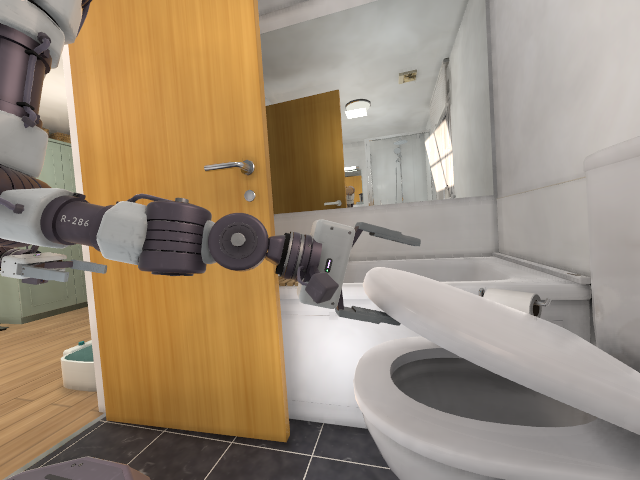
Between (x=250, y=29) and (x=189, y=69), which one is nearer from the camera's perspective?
(x=250, y=29)

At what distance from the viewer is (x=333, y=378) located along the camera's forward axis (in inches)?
39.41

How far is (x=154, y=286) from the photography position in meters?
1.029

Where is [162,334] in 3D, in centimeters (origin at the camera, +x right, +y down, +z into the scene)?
(-60.5, 36.3, 103.2)

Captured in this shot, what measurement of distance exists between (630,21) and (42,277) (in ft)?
4.745

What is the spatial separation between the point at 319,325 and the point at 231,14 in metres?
1.117

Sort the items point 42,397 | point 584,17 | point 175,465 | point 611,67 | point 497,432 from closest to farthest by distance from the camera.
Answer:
point 497,432
point 611,67
point 584,17
point 175,465
point 42,397

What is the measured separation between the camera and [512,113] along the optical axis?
1211 mm

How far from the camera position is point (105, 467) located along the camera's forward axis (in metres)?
0.590

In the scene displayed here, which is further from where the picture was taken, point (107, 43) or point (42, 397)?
point (42, 397)

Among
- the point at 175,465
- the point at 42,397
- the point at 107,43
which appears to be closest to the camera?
the point at 175,465

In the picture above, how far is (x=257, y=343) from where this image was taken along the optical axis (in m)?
0.943

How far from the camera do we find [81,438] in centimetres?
103.7

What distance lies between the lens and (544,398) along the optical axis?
1.717 ft

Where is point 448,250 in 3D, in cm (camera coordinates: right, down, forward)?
(72.1, 5.9, 151.0)

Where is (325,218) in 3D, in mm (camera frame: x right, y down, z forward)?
(34, -135, 1686)

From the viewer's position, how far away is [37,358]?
1.818 metres

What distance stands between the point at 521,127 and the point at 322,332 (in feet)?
3.883

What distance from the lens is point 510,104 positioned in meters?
1.226

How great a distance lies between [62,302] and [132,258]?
3.802 metres

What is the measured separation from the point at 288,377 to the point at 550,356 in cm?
92.2

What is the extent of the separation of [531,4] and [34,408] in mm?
2708

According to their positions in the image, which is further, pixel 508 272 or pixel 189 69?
pixel 508 272
